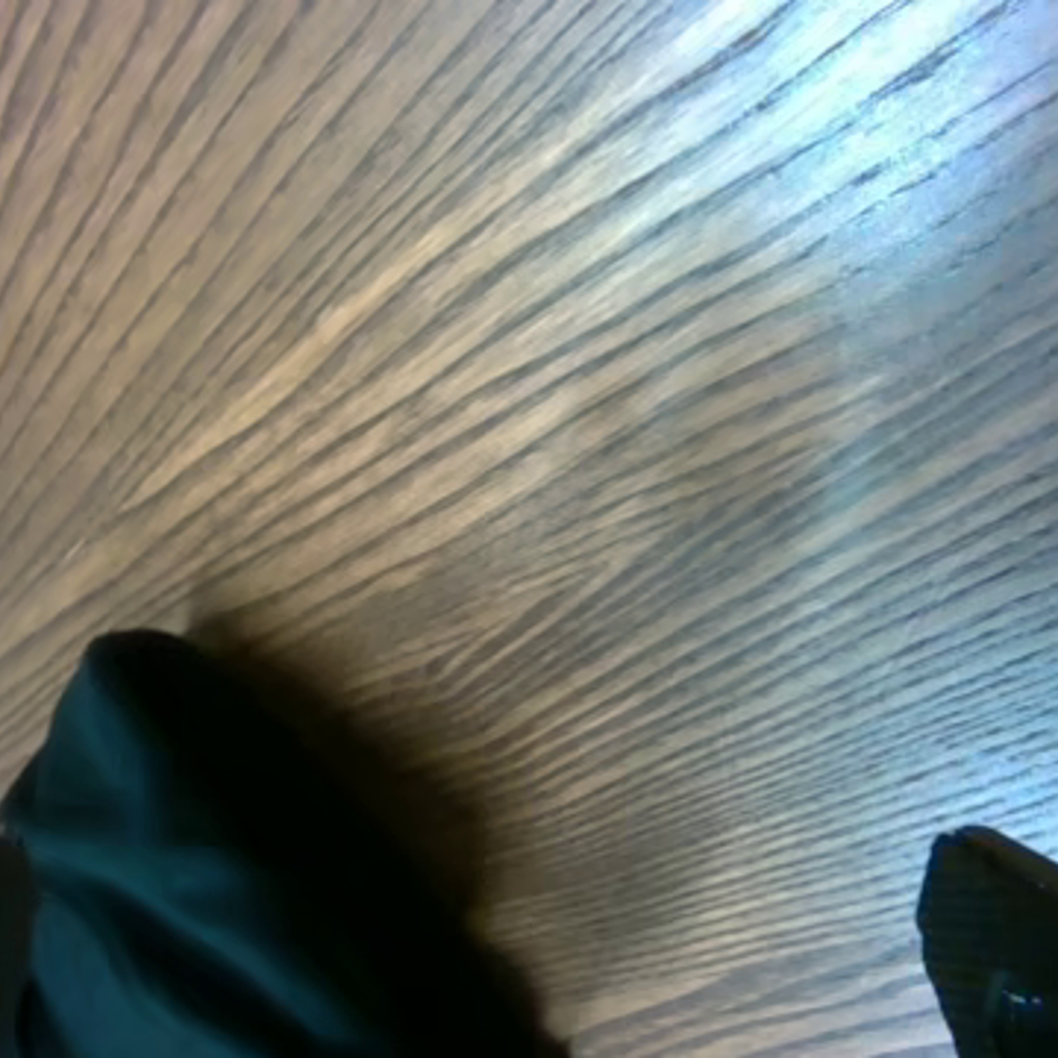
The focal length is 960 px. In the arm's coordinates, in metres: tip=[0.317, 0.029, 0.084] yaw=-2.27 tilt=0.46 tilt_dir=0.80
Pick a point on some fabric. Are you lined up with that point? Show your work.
Fabric: at (245, 936)
Spot straight below the gripper: (709, 538)
Gap right in the image: about -0.072 m
Gap up in the image: about -0.080 m
Image right, in the arm's axes = (cos(yaw), sin(yaw)) = (cos(-2.27), sin(-2.27)) = (-0.644, -0.765)
Image up, in the arm's axes = (-sin(yaw), cos(yaw)) = (0.765, -0.644)
Move = gap right * image right + gap up * image up = -0.072 * (-0.644, -0.765) + (-0.080) * (0.765, -0.644) = (-0.015, 0.107) m
Goal = tip + move = (0.317, 0.029) + (-0.015, 0.107) = (0.302, 0.136) m
Distance to move = sqrt((-0.015)^2 + 0.107^2) = 0.108 m
Lined up (within 0.02 m)? 0.108 >= 0.02, so no
